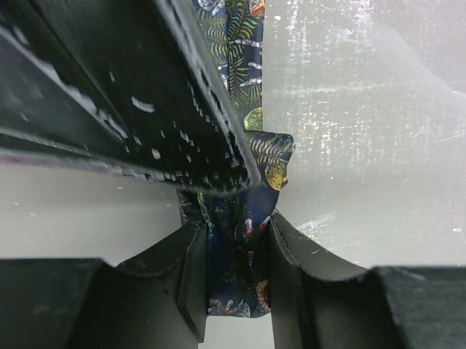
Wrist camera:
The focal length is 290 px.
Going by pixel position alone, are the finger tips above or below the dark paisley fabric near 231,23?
Below.

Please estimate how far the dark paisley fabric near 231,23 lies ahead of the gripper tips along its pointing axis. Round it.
Approx. 2 inches.

